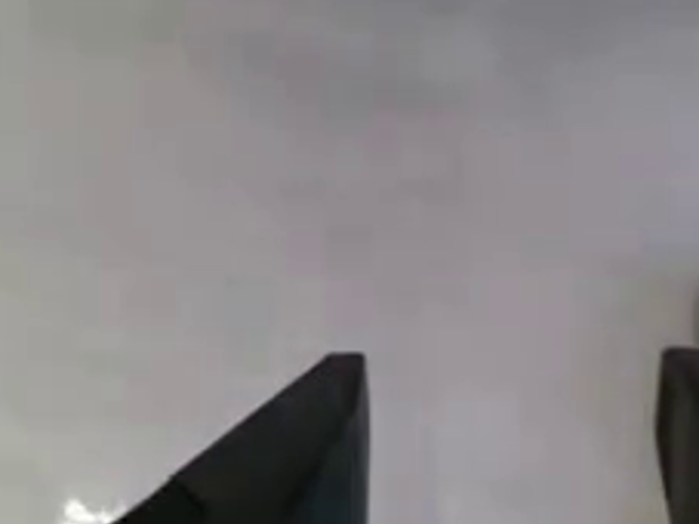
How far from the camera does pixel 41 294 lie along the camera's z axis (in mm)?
155

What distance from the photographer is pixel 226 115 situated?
14.0 centimetres

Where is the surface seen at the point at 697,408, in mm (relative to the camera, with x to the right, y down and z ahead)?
(32, 13, 90)

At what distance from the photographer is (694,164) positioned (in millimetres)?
143

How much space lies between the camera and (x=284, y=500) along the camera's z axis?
7.2cm

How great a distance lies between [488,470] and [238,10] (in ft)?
0.29

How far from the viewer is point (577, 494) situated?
0.577 feet

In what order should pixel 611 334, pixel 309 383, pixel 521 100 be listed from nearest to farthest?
pixel 309 383 → pixel 521 100 → pixel 611 334

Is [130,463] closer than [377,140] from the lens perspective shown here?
No

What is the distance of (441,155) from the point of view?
14.2 centimetres

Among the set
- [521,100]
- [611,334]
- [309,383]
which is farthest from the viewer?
[611,334]

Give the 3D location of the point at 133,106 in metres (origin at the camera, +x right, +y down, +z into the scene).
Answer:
(-0.029, -0.021, 0.139)

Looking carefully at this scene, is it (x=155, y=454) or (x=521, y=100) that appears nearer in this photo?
(x=521, y=100)

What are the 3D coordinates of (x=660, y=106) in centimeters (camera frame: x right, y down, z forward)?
(4.4, -2.2, 13.8)

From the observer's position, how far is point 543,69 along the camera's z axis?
13.5 cm

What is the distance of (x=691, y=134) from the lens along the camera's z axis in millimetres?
140

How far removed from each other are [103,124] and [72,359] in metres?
0.04

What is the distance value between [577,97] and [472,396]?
0.05 metres

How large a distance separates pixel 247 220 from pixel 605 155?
0.05 m

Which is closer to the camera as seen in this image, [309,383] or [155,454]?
[309,383]

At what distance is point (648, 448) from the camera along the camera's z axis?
17.0 centimetres

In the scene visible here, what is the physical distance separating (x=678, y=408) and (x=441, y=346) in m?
0.07
